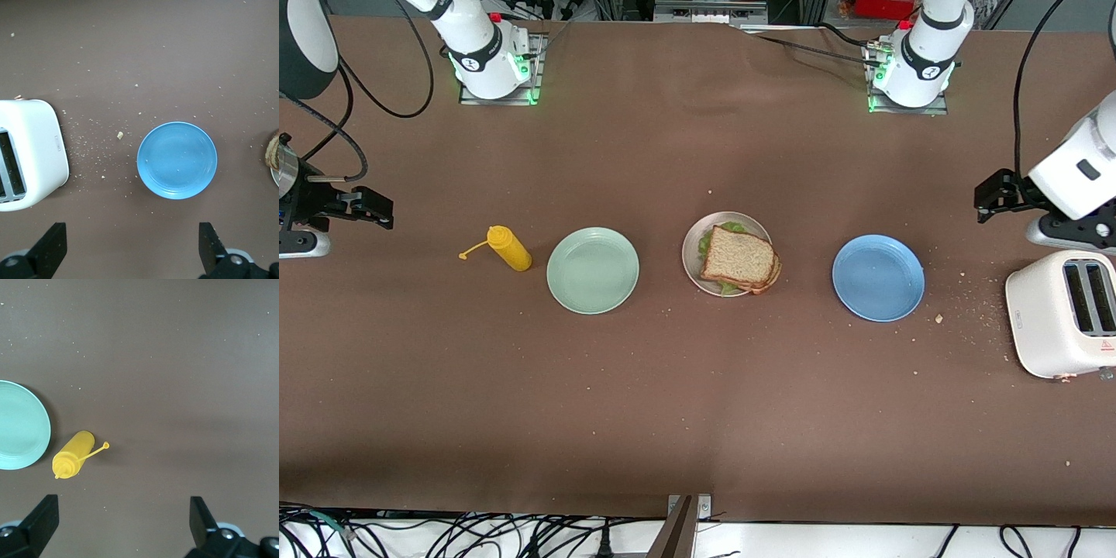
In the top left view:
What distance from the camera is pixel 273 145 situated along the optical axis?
0.506 m

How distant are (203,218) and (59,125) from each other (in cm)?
45.2

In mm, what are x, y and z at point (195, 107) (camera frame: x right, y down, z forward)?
(138, -78, 555)

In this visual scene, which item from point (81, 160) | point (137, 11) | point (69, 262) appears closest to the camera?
point (137, 11)

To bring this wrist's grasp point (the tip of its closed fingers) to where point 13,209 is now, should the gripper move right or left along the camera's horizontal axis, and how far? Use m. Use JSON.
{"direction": "left", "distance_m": 0.248}

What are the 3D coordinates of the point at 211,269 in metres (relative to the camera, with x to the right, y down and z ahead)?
(0.036, 0.066, 0.111)

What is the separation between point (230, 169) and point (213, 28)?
348mm

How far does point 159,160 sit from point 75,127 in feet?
0.765

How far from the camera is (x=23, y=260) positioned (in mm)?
107

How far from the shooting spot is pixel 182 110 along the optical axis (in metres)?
0.558

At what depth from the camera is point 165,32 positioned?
534 millimetres

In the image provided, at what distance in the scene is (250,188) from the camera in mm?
573

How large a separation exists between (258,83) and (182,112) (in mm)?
195

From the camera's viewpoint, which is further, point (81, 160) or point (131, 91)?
point (81, 160)

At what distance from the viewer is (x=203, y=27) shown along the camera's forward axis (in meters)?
0.525

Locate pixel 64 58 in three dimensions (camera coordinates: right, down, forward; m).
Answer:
(-0.186, -0.199, 0.564)

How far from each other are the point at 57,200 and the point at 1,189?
17.9 cm

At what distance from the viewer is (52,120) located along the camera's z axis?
1.801ft

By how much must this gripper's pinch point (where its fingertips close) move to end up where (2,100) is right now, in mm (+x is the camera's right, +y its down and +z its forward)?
(-259, -138, 275)

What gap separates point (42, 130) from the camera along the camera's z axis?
494mm

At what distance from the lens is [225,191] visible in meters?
0.579

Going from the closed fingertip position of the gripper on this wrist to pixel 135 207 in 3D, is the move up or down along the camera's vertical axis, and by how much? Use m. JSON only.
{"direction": "down", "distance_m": 0.119}

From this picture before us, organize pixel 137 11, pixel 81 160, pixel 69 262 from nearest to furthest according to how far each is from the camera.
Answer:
pixel 137 11
pixel 81 160
pixel 69 262

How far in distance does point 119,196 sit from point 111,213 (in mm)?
53

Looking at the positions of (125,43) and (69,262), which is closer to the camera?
(125,43)

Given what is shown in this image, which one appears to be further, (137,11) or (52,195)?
(52,195)

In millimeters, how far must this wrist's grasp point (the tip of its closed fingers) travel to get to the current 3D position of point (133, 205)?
458
